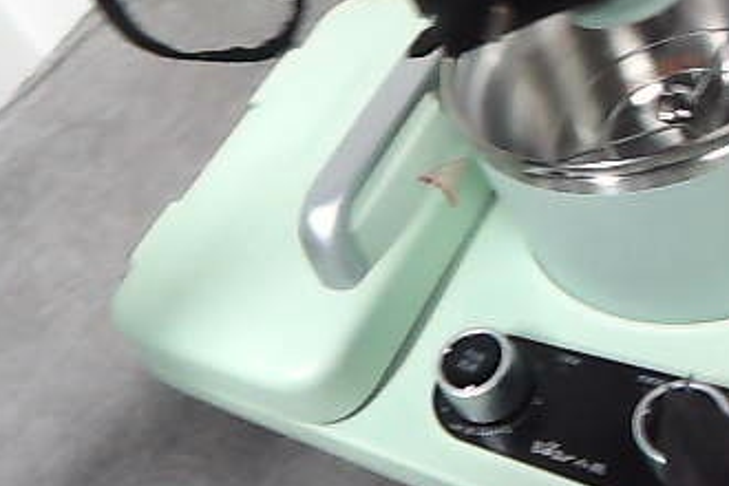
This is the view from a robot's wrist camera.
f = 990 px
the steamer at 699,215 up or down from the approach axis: Down
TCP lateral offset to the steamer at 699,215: Right: 13.0 centimetres
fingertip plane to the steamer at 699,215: 21.0 centimetres
